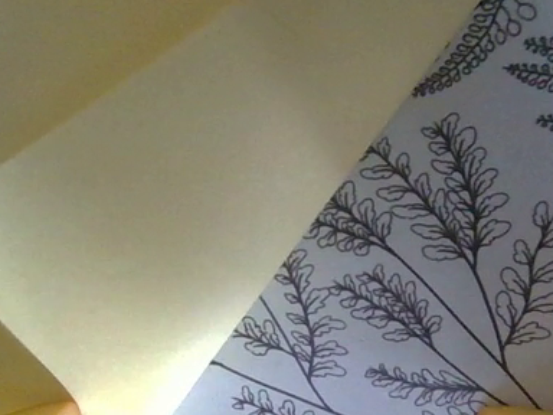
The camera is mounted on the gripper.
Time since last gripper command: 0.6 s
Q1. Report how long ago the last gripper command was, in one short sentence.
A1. The last gripper command was 0.6 s ago.

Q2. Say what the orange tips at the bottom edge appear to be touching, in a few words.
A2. A plain cream sheet

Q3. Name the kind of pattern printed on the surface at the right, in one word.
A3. Leaves

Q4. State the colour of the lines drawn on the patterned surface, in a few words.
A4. Black or very dark

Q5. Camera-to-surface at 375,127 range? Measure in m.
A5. 0.078

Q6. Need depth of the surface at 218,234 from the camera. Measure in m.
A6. 0.086

